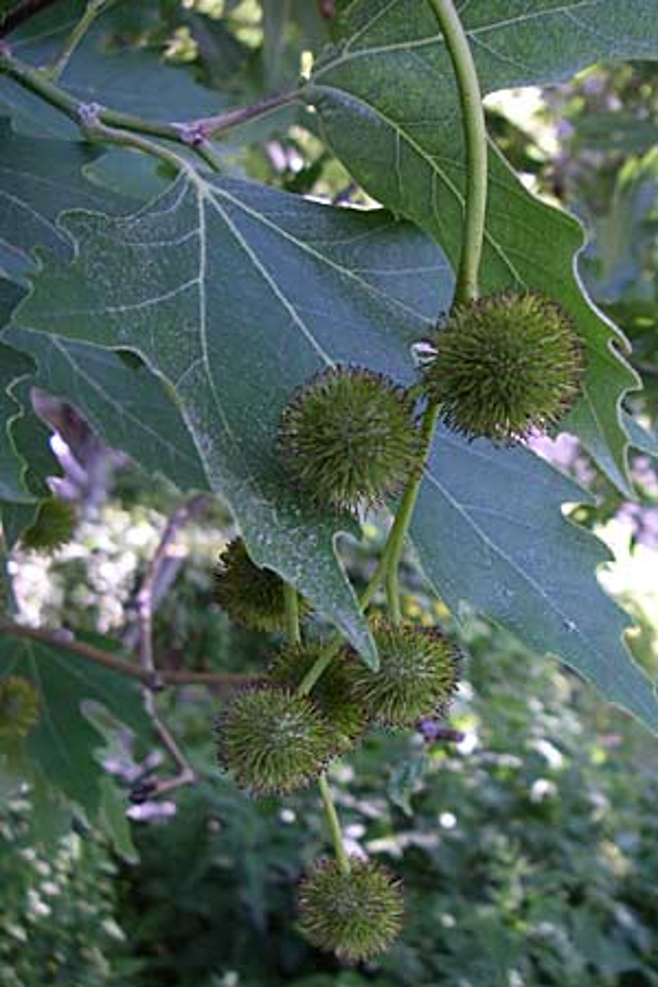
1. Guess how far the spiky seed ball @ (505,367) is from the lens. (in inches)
That's 14.7 in.
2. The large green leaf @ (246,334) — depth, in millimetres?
Close to 405 mm.
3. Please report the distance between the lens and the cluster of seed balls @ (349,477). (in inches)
About 14.7 in.
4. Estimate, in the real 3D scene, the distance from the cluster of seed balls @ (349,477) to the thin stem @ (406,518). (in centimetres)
1.6 cm
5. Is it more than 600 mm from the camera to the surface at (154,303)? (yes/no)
No.
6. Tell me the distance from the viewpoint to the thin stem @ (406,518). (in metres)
Around 0.382 m.
